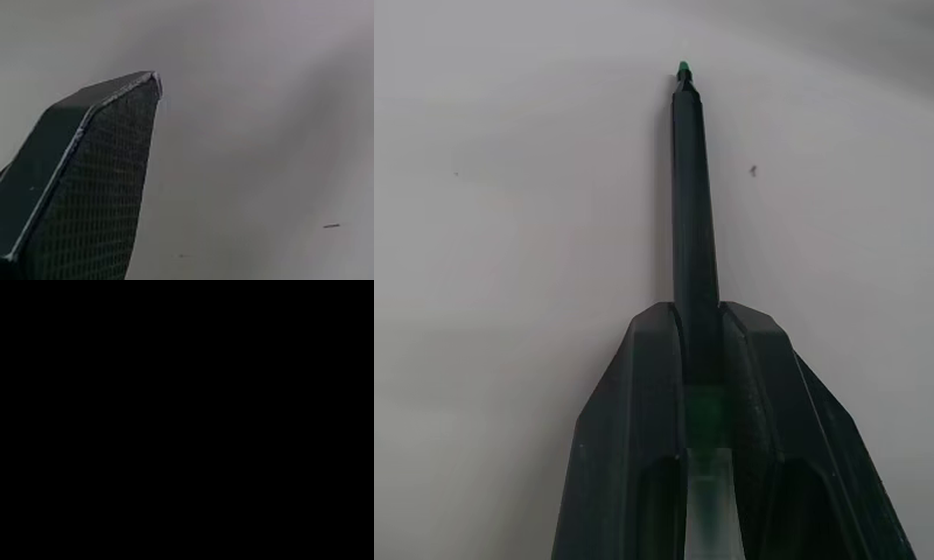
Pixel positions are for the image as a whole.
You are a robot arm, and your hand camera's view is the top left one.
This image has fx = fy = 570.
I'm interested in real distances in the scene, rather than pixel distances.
<question>Please give distance of pixel (62, 211) from pixel (41, 240).</question>
<answer>approximately 0.5 cm</answer>
<question>Determine whether pixel (62, 211) is positioned farther from the camera than pixel (138, 148). Answer yes or no.</question>
<answer>no</answer>
<question>please estimate depth for pixel (41, 240)</question>
<answer>approximately 6.5 cm</answer>
<question>Pixel (130, 147) is how far from the camera?</question>
<answer>approximately 9.1 cm</answer>
